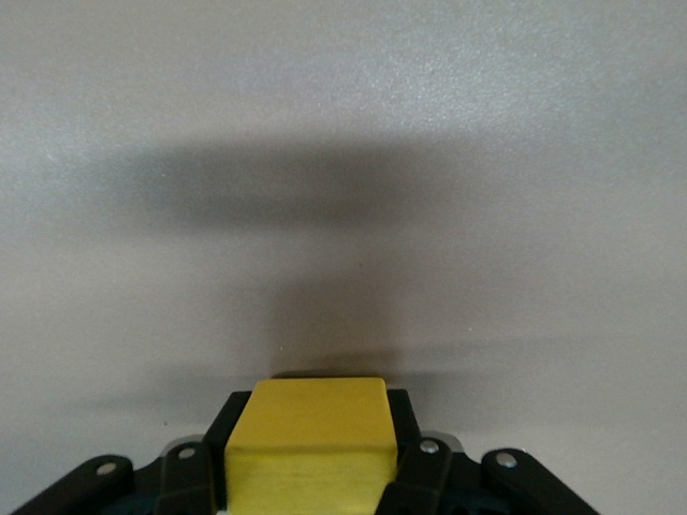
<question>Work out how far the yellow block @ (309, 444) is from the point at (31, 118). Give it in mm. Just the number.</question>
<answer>146</answer>
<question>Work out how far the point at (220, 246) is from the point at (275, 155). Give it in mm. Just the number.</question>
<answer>39</answer>
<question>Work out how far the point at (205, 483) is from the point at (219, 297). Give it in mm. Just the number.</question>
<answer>75</answer>
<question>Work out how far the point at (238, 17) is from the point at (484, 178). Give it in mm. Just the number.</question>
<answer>95</answer>
